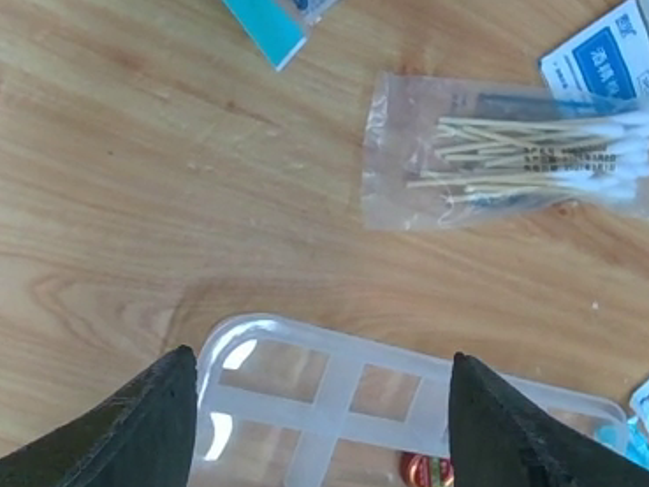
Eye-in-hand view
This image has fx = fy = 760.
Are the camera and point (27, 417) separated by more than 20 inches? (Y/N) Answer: N
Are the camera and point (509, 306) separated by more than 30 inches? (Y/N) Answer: N
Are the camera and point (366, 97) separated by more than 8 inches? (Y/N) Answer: Y
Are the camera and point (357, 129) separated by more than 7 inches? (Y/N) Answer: Y
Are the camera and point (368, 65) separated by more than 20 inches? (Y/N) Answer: N
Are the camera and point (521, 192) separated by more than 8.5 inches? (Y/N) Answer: Y
